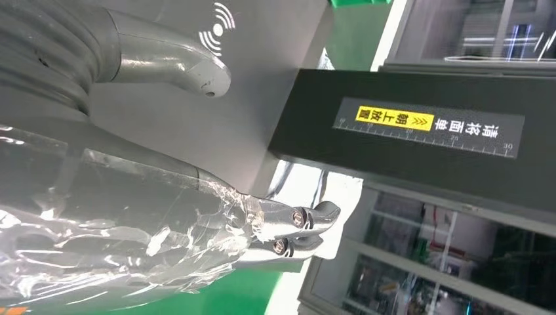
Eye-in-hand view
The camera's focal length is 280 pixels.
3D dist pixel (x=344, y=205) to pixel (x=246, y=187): 27 cm
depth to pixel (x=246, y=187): 41 cm
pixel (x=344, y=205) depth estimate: 60 cm
